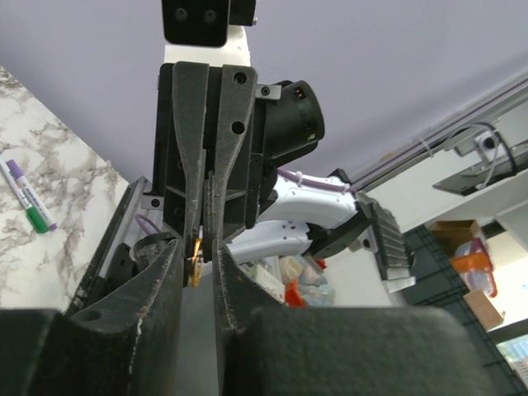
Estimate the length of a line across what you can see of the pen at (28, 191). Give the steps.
Physical size: about 12.4 cm
Opposite edges: (8, 160), (54, 230)
Apparent size = sqrt((54 - 8)^2 + (230 - 160)^2) = 84 px
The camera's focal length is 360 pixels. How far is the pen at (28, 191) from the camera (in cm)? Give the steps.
Depth = focal length * physical size / apparent size = 360 * 12.4 / 84 = 53.1 cm
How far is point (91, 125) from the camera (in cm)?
73.3
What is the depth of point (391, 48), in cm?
62.6
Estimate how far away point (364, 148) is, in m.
0.74
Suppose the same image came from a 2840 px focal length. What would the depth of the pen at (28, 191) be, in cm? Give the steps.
Depth = focal length * physical size / apparent size = 2840 * 12.4 / 84 = 419.2 cm
